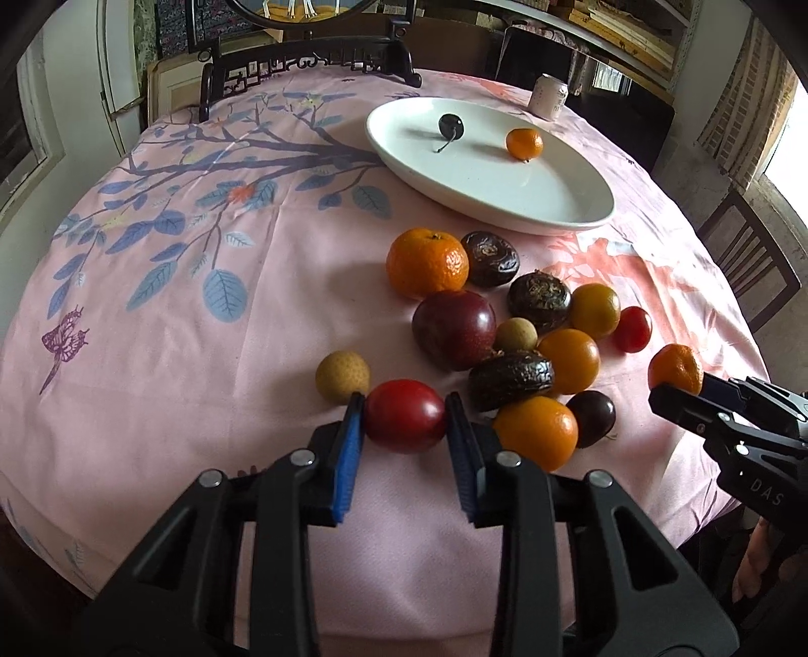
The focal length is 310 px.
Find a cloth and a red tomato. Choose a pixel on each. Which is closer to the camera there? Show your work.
Cloth: at (202, 354), depth ≈ 14.0 cm
Red tomato: at (404, 416), depth ≈ 10.3 cm
Compare the depths: 10.3 < 14.0
Closer: red tomato
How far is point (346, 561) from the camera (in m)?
0.10
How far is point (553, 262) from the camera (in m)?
0.21
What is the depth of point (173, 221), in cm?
19.3
